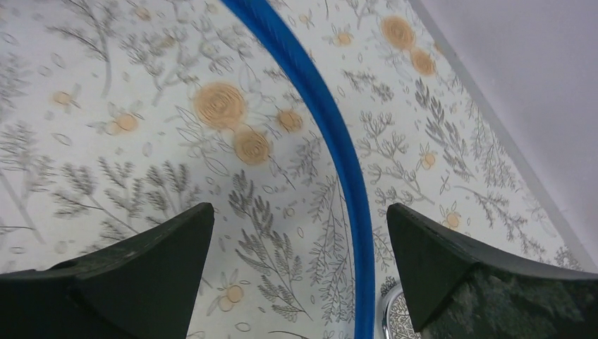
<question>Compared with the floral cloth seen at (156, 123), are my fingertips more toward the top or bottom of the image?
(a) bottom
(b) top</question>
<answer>a</answer>
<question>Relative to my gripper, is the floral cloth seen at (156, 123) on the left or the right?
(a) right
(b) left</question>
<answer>b</answer>
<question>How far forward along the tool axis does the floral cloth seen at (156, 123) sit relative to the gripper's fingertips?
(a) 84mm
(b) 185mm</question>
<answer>a</answer>
